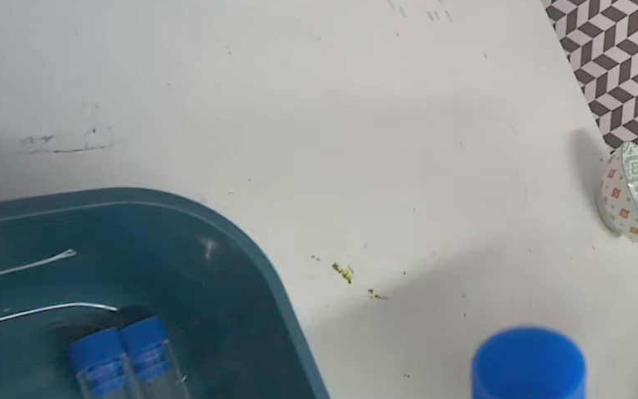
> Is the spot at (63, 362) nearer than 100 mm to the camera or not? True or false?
False
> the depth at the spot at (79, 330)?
254 mm
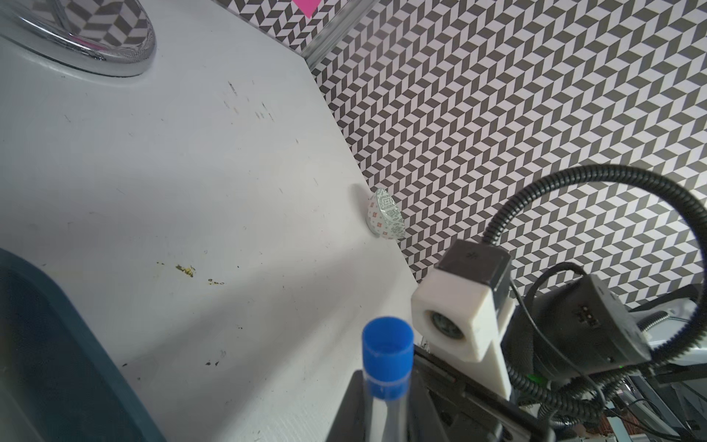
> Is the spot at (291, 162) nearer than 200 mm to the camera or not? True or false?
False
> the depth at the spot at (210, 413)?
195 mm
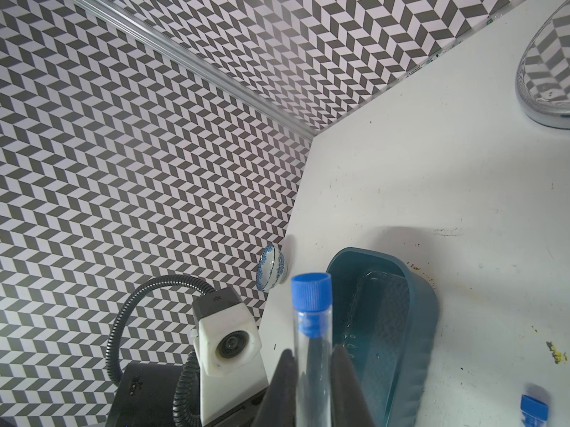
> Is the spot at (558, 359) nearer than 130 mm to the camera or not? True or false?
False
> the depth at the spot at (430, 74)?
389 mm
